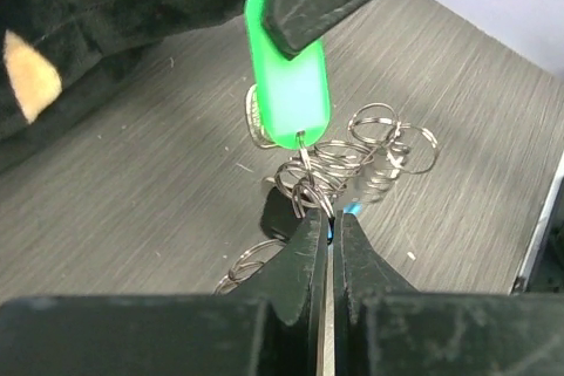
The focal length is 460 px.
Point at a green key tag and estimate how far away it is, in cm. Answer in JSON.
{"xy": [291, 86], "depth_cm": 12.9}
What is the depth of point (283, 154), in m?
0.438
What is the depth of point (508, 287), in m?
0.428
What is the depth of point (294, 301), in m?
0.075
